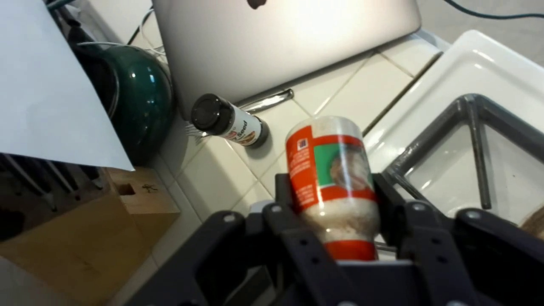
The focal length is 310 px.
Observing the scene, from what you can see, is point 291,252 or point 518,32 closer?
point 291,252

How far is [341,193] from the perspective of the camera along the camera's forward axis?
142 mm

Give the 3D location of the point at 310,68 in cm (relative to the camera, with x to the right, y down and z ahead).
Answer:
(4.7, -11.4, 40.9)

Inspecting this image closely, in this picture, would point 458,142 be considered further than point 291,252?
Yes

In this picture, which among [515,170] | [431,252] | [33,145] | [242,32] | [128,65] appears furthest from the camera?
[128,65]

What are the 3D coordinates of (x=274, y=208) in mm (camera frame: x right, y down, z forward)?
(0, 21, 126)

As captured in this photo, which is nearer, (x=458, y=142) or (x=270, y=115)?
(x=458, y=142)

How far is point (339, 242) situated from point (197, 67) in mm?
419

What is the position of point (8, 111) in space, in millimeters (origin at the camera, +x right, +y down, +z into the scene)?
(-189, -31, 222)

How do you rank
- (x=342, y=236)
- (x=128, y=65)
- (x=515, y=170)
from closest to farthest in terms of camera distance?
(x=342, y=236), (x=515, y=170), (x=128, y=65)

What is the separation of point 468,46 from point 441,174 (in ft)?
0.46

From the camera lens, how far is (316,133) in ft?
0.53

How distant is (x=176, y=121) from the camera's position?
532 millimetres

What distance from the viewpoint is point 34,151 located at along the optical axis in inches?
8.25

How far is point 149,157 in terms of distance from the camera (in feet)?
1.77

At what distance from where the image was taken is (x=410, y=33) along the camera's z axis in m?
0.36

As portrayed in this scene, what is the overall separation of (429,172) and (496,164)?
2.51 inches

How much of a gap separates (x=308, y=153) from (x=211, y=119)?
0.22 m

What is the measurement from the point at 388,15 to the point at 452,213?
0.765 feet

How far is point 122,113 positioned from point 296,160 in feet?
1.34

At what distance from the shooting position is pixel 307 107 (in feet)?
1.36

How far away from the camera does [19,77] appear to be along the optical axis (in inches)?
10.33

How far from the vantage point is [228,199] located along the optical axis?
456 mm
